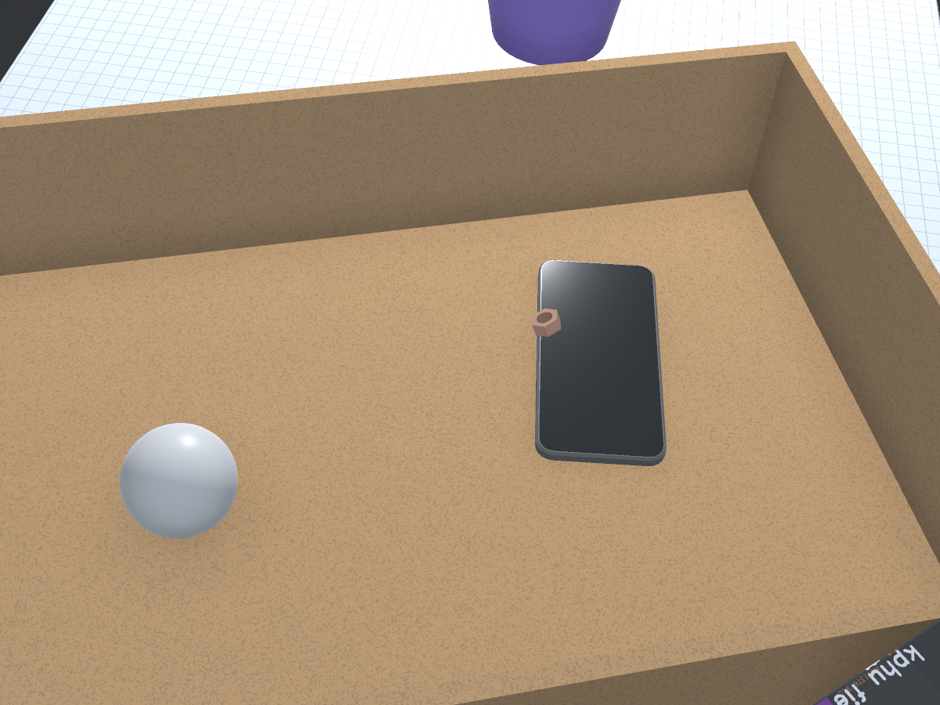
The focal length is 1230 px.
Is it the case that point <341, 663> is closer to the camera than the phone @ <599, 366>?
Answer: Yep
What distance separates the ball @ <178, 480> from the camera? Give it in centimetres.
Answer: 62.8 centimetres
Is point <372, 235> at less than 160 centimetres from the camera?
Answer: Yep
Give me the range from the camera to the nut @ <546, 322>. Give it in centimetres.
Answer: 75.7 centimetres
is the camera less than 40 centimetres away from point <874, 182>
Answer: Nope
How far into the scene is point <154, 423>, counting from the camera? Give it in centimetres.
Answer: 72.0 centimetres
